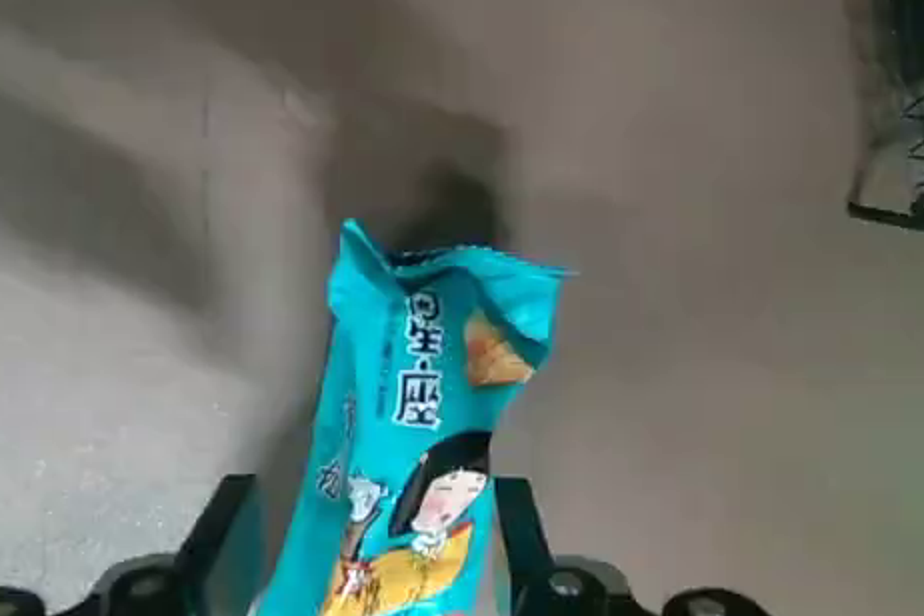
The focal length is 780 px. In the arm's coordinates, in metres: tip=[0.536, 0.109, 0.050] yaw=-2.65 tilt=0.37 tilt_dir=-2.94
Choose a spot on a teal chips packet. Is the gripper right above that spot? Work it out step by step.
Teal chips packet: at (403, 455)
Where the gripper would land: (373, 497)
Error right in the image ≈ 0.007 m
Error up in the image ≈ 0.007 m
Image right, in the arm's axes = (cos(yaw), sin(yaw)) = (cos(-2.65), sin(-2.65)) = (-0.882, -0.472)
Image up, in the arm's axes = (-sin(yaw), cos(yaw)) = (0.472, -0.882)
Move = error right · image right + error up · image up = 0.007 · (-0.882, -0.472) + 0.007 · (0.472, -0.882) = (-0.003, -0.009) m
New position = tip + move = (0.536, 0.109) + (-0.003, -0.009) = (0.533, 0.100) m
Distance to move = √((-0.003)² + (-0.009)²) = 0.009 m
Lined up (within 0.02 m)? 0.009 < 0.02, so yes
